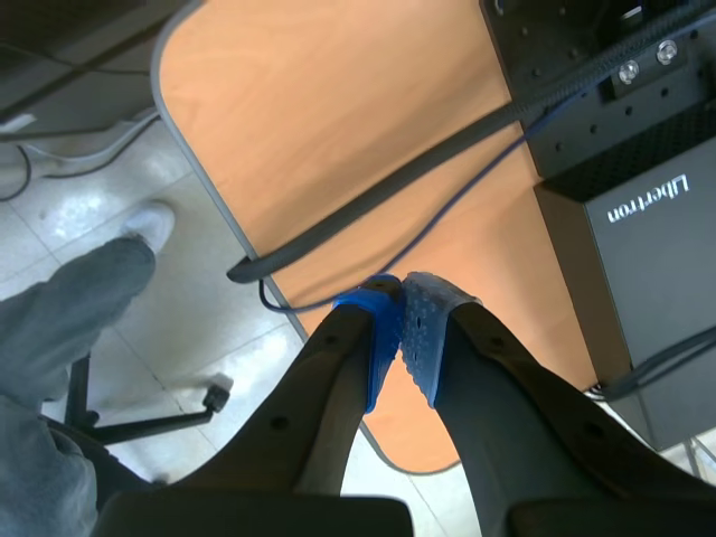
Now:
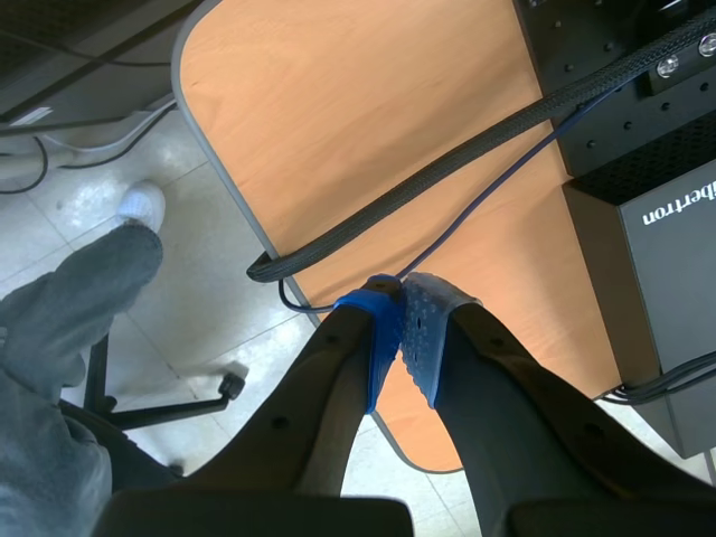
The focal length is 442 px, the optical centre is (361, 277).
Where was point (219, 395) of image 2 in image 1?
[204, 408]
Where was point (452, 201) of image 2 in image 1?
[427, 202]
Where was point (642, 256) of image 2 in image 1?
[609, 252]
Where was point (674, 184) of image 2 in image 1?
[636, 181]
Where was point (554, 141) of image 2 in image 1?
[524, 143]
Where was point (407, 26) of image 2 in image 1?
[380, 32]
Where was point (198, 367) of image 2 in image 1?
[184, 378]
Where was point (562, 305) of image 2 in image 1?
[537, 305]
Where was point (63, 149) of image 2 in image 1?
[47, 158]
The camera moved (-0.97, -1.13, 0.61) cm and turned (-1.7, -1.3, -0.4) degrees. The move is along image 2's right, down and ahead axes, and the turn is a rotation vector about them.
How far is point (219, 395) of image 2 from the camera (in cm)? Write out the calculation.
Match in image 1: (204, 408)
Lens distortion: small
Corrected for the turn = (204, 408) rotated by (1.7, 1.3, 0.4) degrees = (216, 392)
Parallax in x = 216 - 219 = -3 px, too small to triangulate
Depth by eye ~ 125.0 cm
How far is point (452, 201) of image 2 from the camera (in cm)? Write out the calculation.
Match in image 1: (427, 202)
Lens distortion: small
Corrected for the turn = (427, 202) rotated by (1.7, 1.3, 0.4) degrees = (438, 189)
Parallax in x = 438 - 452 = -14 px
Pixels from centre = 438 - 361 = 77 px
Depth = (focal length * move right - pixels from centre * move ahead) / parallax = (442 * (-0.97) - 77 * 0.61) / (-14) = (-428.74 - 46.97) / (-14) = -475.71 / (-14) = 34.0 cm
